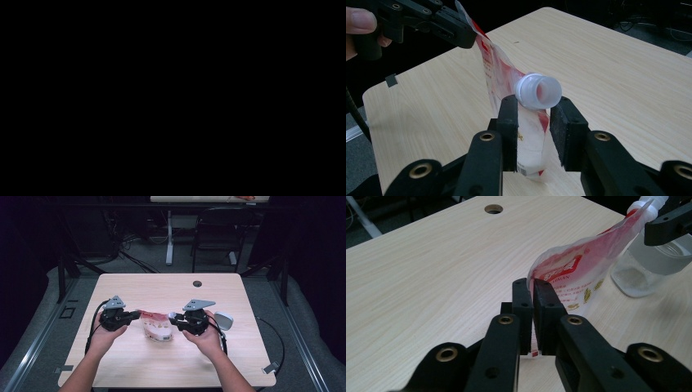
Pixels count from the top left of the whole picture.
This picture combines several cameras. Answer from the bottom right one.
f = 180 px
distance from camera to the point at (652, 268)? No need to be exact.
27 centimeters.
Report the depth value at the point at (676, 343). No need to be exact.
28 centimeters.
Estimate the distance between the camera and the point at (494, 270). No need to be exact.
34 centimeters.
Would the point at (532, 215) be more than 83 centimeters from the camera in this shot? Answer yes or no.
No.
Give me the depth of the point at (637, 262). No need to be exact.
29 centimeters.
